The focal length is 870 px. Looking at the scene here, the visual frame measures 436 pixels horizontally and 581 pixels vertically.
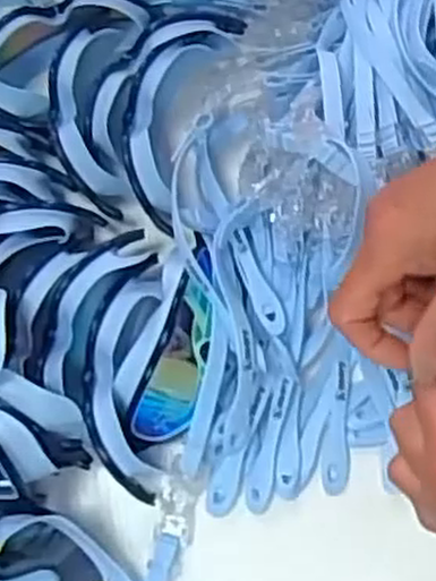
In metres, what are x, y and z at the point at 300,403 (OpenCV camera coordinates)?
(0.055, 0.072, 0.588)

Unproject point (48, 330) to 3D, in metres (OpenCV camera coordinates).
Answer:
(-0.109, 0.023, 0.580)

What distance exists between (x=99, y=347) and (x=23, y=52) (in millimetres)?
238

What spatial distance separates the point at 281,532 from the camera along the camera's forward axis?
59.6cm

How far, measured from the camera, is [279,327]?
57.8cm

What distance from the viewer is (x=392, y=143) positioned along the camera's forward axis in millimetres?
547

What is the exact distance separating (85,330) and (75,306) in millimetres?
17

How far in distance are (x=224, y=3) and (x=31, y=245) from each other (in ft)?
0.72

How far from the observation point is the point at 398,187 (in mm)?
428

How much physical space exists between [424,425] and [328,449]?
0.495 ft

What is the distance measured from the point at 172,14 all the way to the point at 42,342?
0.25m

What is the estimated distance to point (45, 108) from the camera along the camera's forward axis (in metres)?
0.60

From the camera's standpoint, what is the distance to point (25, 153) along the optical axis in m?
0.59

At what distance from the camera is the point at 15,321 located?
57.5 centimetres

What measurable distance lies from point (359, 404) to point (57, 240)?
228mm

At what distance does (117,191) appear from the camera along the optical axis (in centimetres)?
60.1

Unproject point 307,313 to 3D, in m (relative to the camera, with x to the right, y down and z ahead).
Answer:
(0.061, 0.014, 0.597)

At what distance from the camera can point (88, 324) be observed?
575 mm
